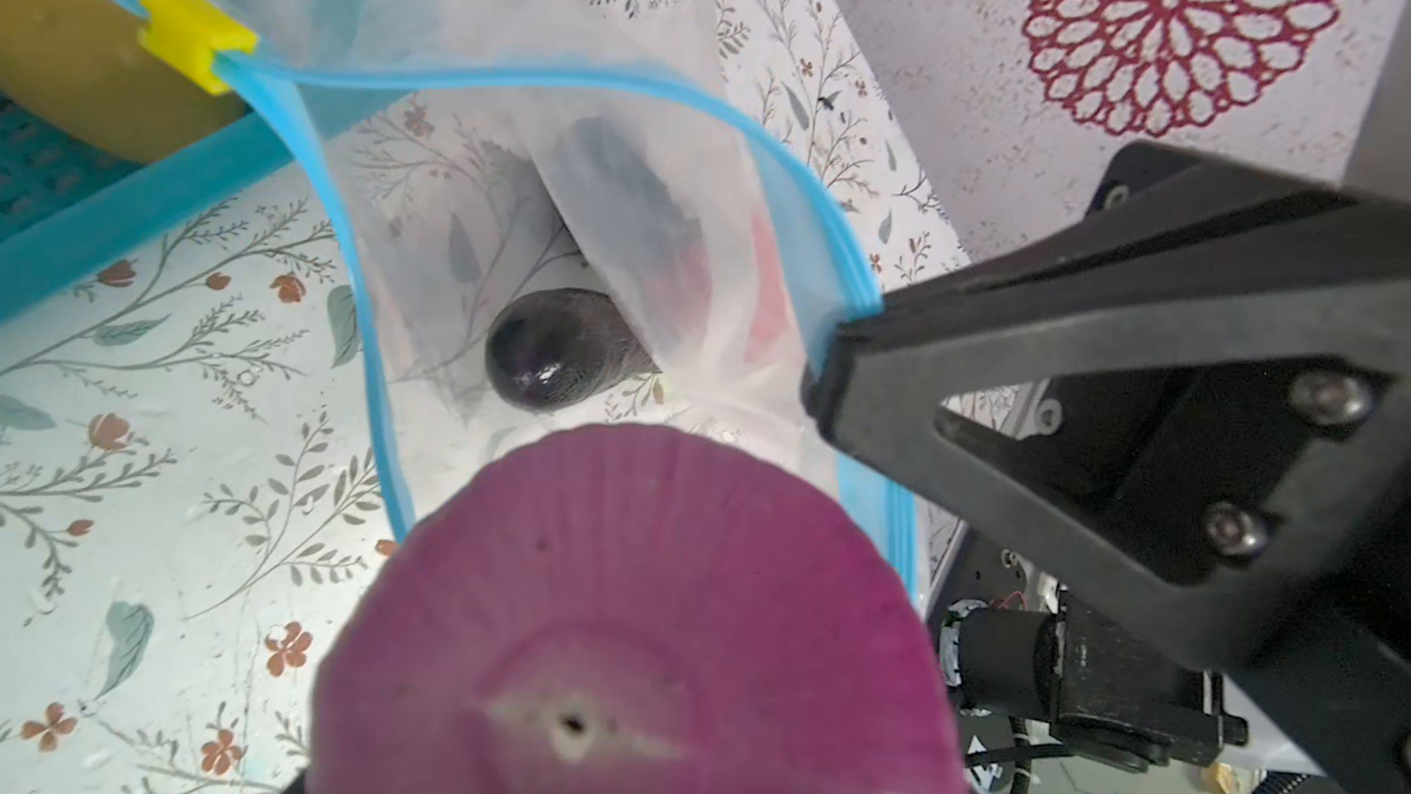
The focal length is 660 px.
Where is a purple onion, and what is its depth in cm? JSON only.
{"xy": [633, 717], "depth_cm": 6.0}
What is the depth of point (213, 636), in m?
0.24
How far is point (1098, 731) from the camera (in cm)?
35.4
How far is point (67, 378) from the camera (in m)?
0.23
